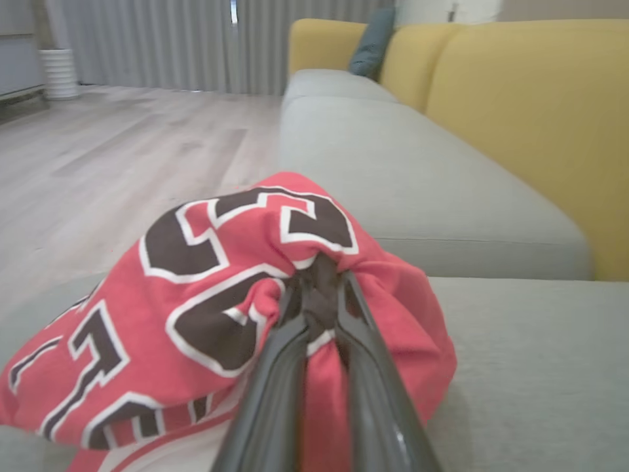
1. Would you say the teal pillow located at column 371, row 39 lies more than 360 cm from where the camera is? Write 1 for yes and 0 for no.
0
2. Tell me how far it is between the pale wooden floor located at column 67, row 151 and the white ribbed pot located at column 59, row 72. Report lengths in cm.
142.3 cm
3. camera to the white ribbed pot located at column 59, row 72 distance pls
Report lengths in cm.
249.6 cm
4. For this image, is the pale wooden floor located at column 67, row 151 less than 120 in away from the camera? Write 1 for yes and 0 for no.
1
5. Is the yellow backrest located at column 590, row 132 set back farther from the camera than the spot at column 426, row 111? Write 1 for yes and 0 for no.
0
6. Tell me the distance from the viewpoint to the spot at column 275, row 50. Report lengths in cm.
318.7 cm
